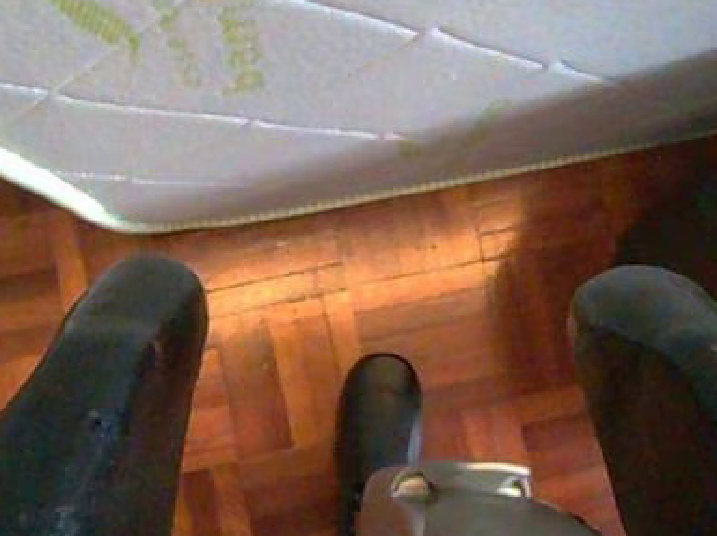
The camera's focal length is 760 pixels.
Prompt: What's the z-distance of the spot at pixel (401, 66) from the camera?
Response: I'd estimate 34.2 centimeters.

Prompt: dist the spot at pixel (608, 0) to the spot at pixel (244, 408)?
Response: Around 43.8 centimeters.

Prompt: camera to the spot at pixel (650, 274) distance pls
Response: It's roughly 9.4 centimeters from the lens.

Prompt: Does the spot at pixel (608, 0) appear deeper in the image than the spot at pixel (244, 408)?
Response: no

Prompt: The spot at pixel (103, 2) vs the spot at pixel (125, 348), which is nearer the lens?
Response: The closer one is the spot at pixel (125, 348).

Prompt: how far is the spot at pixel (626, 527) from the spot at pixel (103, 2) in real life
Response: Just about 20.9 centimeters.

Prompt: From where this photo was taken, how far away is the spot at pixel (626, 527)?
Response: Its depth is about 9.4 centimeters.

